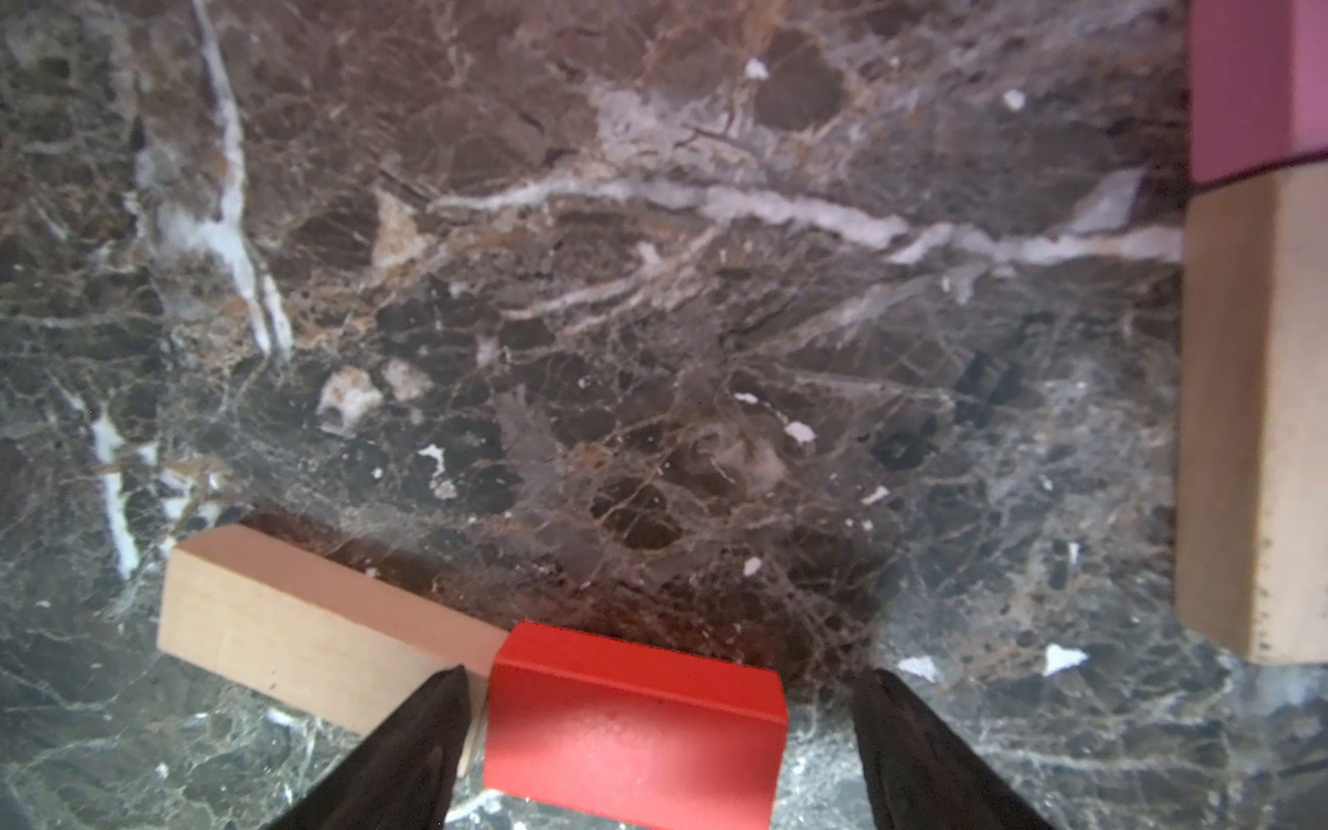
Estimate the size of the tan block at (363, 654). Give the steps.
Real span ≈ 7.4 cm
Edge pixels: (166, 575), (483, 702)
Apparent span = √((483 − 166)² + (702 − 575)²) = 341 px
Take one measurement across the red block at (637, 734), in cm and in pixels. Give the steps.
Real span ≈ 6.0 cm
Edge pixels: (489, 704), (780, 763)
Apparent span = √((780 − 489)² + (763 − 704)²) = 297 px
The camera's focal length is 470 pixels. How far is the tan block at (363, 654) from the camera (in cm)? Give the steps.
Depth = focal length × real span / apparent span = 470 × 7.4 / 341 = 10.2 cm
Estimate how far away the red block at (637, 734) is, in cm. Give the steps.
Depth = focal length × real span / apparent span = 470 × 6.0 / 297 = 9.5 cm
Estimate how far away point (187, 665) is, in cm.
12.2
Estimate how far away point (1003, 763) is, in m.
0.101
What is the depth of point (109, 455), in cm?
11.5
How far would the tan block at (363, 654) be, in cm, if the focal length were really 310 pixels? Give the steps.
Depth = focal length × real span / apparent span = 310 × 7.4 / 341 = 6.7 cm
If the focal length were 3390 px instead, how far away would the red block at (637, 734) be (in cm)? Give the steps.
Depth = focal length × real span / apparent span = 3390 × 6.0 / 297 = 68.5 cm
